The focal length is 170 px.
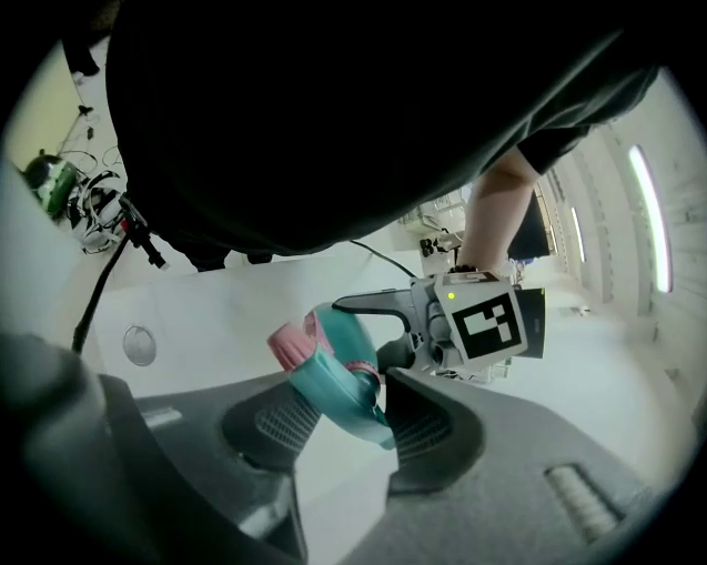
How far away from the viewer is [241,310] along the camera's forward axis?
0.233 meters

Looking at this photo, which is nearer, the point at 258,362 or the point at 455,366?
the point at 455,366

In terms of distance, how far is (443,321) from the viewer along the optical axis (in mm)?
160

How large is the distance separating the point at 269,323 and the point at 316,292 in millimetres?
100

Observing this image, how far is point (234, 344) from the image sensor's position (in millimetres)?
222

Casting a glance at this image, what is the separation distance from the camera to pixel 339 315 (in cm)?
19.6

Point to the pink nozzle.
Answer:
(290, 342)

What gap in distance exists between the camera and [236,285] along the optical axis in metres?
0.232

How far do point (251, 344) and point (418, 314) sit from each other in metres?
0.250

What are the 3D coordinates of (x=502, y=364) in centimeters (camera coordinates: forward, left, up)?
(104.8, -123.3, -68.3)

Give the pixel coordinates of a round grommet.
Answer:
[138, 344]

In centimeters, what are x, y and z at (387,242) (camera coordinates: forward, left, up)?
(154.2, -32.2, 37.4)

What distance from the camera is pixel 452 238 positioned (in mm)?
1796

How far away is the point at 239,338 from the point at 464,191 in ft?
4.877

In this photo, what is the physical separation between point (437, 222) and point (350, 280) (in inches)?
67.67

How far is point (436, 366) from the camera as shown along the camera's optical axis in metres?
0.175

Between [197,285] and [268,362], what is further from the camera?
[268,362]

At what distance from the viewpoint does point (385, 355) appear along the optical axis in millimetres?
219
